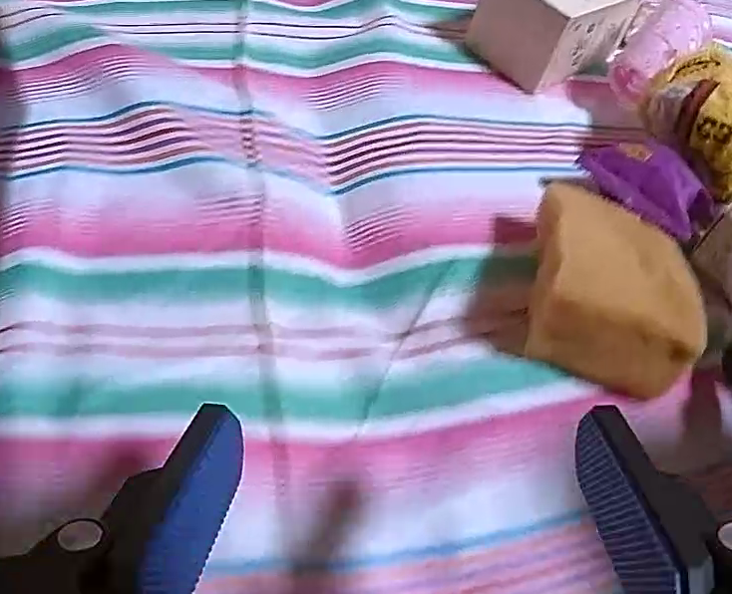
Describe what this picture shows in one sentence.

A gripper with two dark jaws reaches over a striped cloth, with a tan sponge-like block, a purple packet, a pale box and other pink and yellow items gathered on the right.

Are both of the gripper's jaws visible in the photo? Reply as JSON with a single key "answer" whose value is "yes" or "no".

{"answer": "yes"}

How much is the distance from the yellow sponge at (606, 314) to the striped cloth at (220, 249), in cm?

Around 13.0 cm

